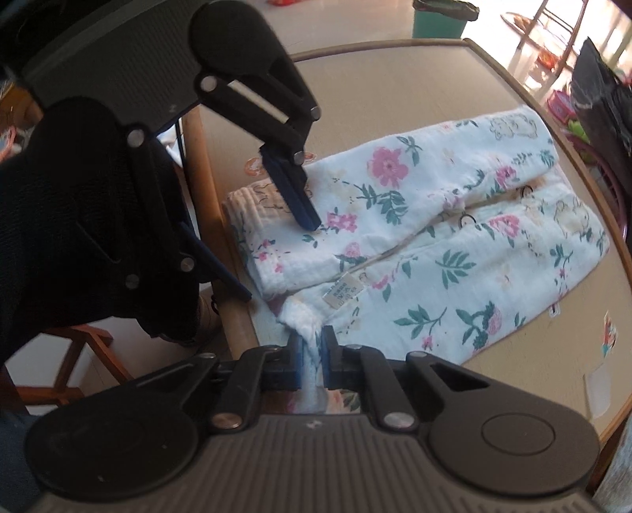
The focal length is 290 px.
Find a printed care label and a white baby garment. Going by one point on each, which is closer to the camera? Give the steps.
Printed care label: at (347, 287), depth: about 17.8 cm
White baby garment: at (374, 195), depth: about 19.8 cm
Depths: 17.8 < 19.8
Closer to the camera: printed care label
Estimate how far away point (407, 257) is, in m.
0.183
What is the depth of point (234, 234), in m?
0.194
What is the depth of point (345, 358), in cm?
10.3
